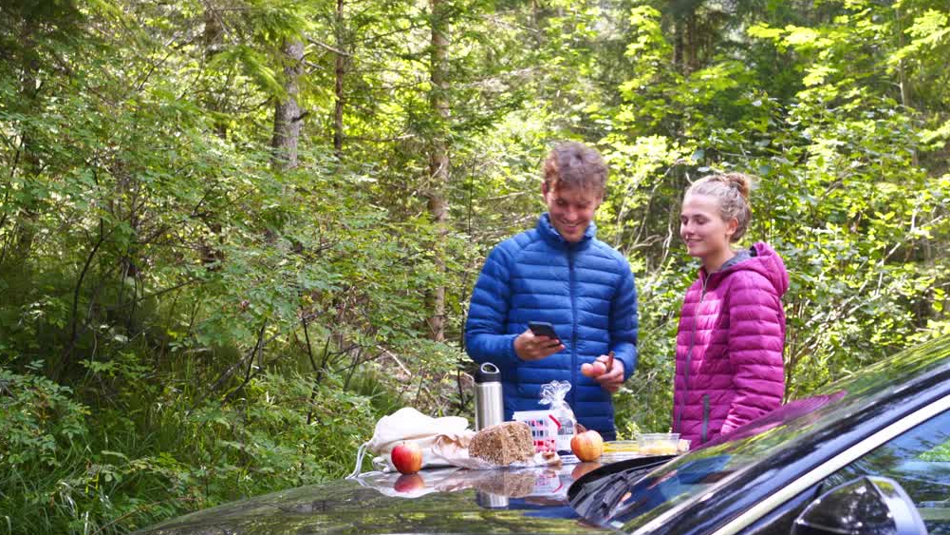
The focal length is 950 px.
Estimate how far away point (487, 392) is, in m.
3.18
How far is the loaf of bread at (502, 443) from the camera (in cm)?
290.2
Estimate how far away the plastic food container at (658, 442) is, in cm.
330.7
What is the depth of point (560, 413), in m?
3.30
